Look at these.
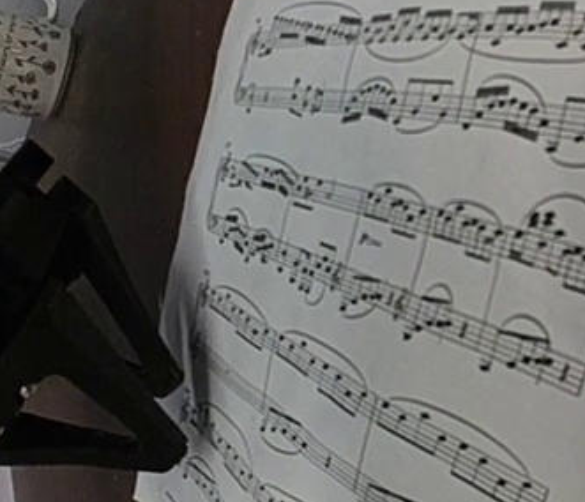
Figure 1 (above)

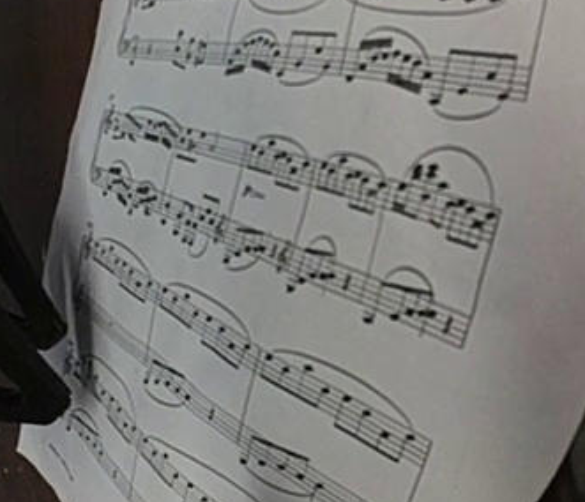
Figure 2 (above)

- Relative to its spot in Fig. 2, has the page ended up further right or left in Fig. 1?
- Right.
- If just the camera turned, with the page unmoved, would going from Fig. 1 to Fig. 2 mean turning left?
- No.
